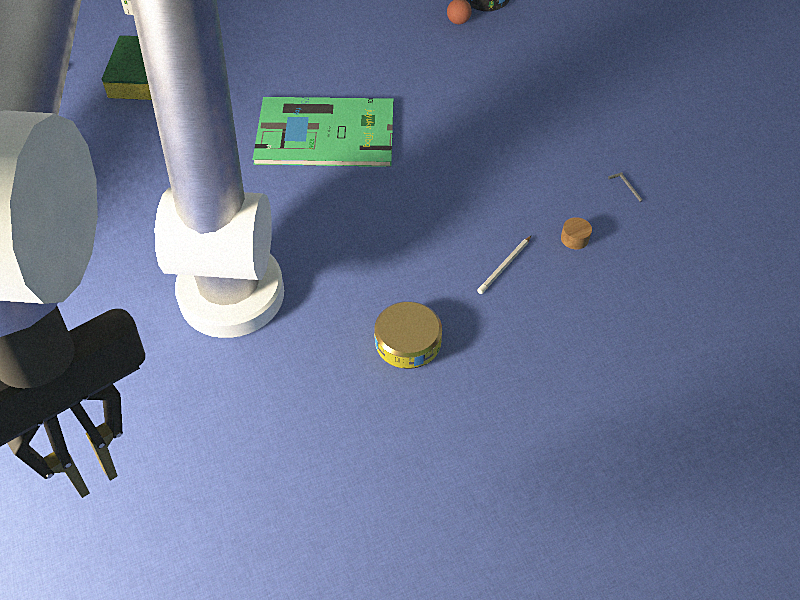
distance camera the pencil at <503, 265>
About 1.13 meters.
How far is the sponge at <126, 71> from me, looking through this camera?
Around 1.32 meters.
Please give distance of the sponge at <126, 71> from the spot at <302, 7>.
Roughly 0.35 meters in a straight line.
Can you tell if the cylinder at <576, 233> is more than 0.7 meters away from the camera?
Yes.
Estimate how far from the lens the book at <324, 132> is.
Roughly 1.28 meters from the viewpoint.
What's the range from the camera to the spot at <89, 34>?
The depth is 1.44 meters.
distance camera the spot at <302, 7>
1.49 meters or so.
